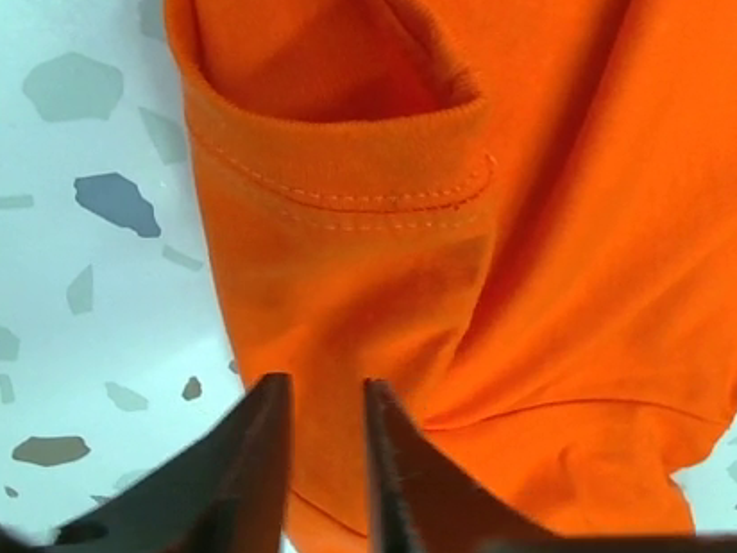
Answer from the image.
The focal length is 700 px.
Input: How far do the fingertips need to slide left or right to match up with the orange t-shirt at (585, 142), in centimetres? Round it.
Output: Right by 6 centimeters.
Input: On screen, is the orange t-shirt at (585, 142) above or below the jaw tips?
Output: Above.
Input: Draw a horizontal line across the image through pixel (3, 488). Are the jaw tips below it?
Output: No.
